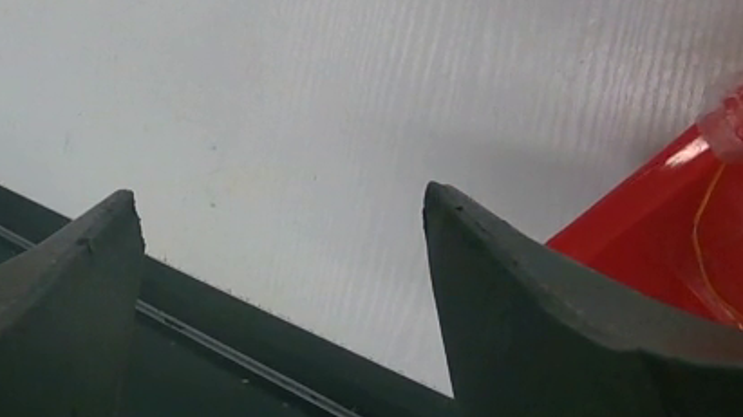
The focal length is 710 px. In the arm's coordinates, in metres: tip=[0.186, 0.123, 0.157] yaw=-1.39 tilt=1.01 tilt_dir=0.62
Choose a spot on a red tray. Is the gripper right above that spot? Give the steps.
Red tray: at (740, 226)
Where the gripper would land: (505, 157)
Offset right in the image ≈ 0.078 m
Offset up in the image ≈ -0.020 m
Image right, in the arm's axes = (cos(yaw), sin(yaw)) = (cos(-1.39), sin(-1.39)) = (0.180, -0.984)
Image up, in the arm's axes = (-sin(yaw), cos(yaw)) = (0.984, 0.180)
Move = offset right × image right + offset up × image up = 0.078 × (0.180, -0.984) + (-0.020) × (0.984, 0.180) = (-0.006, -0.080) m
Target = tip + move = (0.186, 0.123) + (-0.006, -0.080) = (0.180, 0.043) m
Length of the move = √((-0.006)² + (-0.080)²) = 0.080 m
Lined up (within 0.02 m)? 0.080 ≥ 0.02, so no
